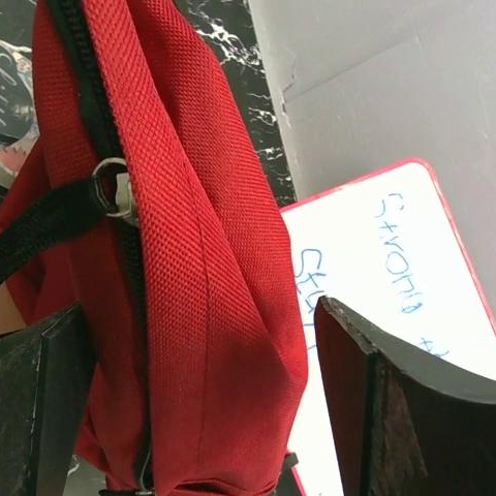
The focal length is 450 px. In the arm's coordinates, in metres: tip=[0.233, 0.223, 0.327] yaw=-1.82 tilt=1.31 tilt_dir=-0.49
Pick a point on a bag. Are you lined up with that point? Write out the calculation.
Bag: pixel (205, 259)
Going straight down, the gripper lands at: (206, 305)
Offset right in the image ≈ -0.026 m
Offset up in the image ≈ 0.003 m
Image right, in the arm's axes = (cos(yaw), sin(yaw)) = (cos(-1.82), sin(-1.82)) = (-0.247, -0.969)
Image up, in the arm's axes = (-sin(yaw), cos(yaw)) = (0.969, -0.247)
Move = offset right × image right + offset up × image up = -0.026 × (-0.247, -0.969) + 0.003 × (0.969, -0.247) = (0.009, 0.024) m
Goal = tip + move = (0.233, 0.223) + (0.009, 0.024) = (0.242, 0.247) m
Distance to move = √(0.009² + 0.024²) = 0.026 m
Lined up (within 0.02 m)? 0.026 ≥ 0.02, so no
